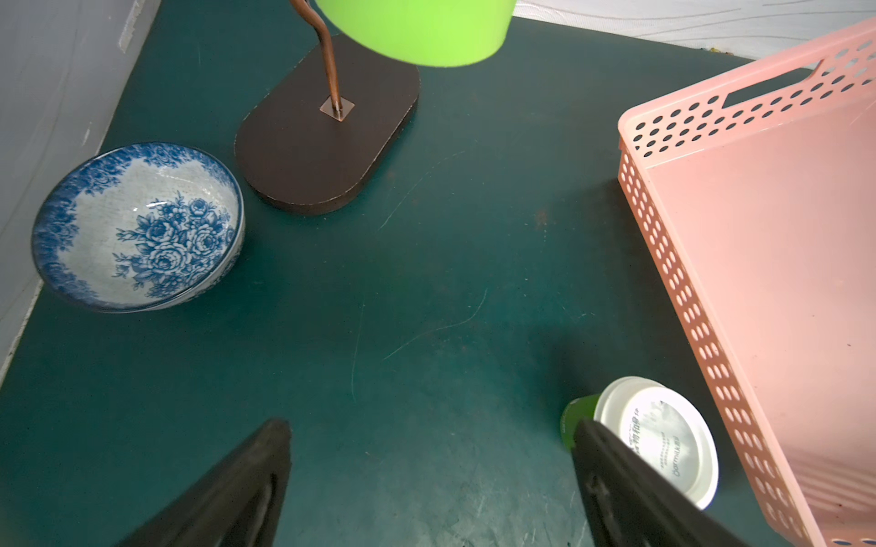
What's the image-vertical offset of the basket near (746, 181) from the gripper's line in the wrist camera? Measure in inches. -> up 0.8
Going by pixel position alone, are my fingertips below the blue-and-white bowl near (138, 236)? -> yes
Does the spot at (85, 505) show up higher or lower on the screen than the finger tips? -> lower
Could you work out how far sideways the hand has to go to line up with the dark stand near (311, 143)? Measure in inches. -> left 4.4
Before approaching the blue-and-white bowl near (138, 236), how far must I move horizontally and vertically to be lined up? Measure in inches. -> left 8.9, up 0.1
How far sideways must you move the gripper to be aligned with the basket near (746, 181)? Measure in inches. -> right 12.3
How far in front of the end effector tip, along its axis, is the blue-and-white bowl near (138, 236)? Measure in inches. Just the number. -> 6.1
